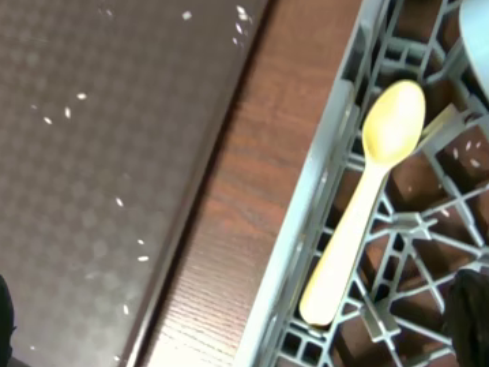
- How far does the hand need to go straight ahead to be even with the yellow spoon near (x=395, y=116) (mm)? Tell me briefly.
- Still 180 mm.
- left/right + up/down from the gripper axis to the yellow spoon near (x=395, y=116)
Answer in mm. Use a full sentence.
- It's 105 mm to the right and 22 mm down in the gripper's frame.
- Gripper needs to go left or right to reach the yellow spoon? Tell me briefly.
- Looks like right.
